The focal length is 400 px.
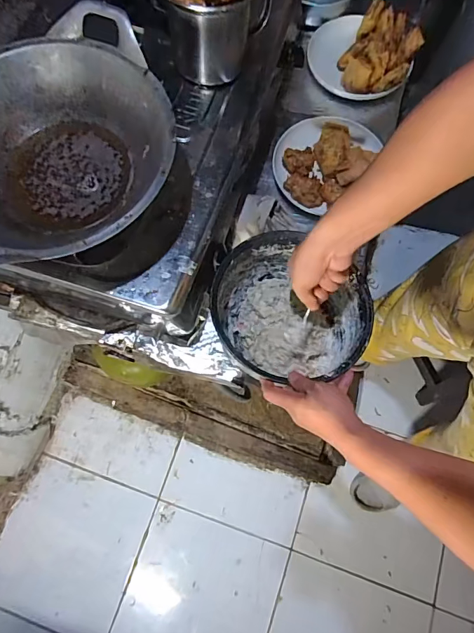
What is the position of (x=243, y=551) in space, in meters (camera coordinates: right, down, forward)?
(0.019, 0.668, 1.152)

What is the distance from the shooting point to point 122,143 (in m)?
0.562

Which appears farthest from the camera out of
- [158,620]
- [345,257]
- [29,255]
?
[158,620]

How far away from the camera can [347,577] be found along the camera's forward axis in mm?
1146

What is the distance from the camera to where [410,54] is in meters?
0.826

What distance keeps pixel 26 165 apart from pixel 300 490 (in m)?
1.090

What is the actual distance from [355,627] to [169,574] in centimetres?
54.2

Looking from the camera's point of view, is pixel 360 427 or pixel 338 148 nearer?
pixel 360 427

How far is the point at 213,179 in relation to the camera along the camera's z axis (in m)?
0.614

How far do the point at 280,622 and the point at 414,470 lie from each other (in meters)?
1.068

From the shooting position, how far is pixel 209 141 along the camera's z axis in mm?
636

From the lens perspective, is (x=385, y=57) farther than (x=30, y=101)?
Yes

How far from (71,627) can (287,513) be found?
66.2cm

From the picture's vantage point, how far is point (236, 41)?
0.606 meters

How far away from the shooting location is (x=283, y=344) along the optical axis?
60.3cm

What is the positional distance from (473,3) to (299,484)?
1654mm

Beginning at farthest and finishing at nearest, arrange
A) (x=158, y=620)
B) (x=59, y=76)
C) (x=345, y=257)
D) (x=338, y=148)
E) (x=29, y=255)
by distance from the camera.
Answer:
(x=158, y=620) → (x=338, y=148) → (x=59, y=76) → (x=345, y=257) → (x=29, y=255)

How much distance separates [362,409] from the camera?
1.280m

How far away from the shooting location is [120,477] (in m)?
1.220

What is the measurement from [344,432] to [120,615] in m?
1.046

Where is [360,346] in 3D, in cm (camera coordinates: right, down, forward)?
(17.5, 4.2, 57.0)

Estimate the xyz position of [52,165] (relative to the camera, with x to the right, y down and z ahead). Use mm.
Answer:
(-254, -208, 558)

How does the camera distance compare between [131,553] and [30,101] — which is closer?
[30,101]
